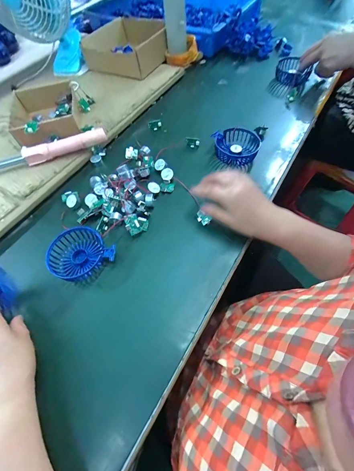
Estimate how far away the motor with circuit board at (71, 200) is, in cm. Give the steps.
Endpoints: (61, 199), (80, 199)
True span ~ 3.6 cm
Span in pixels = 80 - 61 = 19 px
Focal length ~ 230 px
Depth = focal length * true span / span in pixels = 230 * 3.6 / 19 = 43.6 cm
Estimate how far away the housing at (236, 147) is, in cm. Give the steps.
Endpoints: (214, 144), (261, 144)
True span ~ 9.8 cm
Span in pixels = 261 - 214 = 47 px
Depth = focal length * true span / span in pixels = 230 * 9.8 / 47 = 48.0 cm
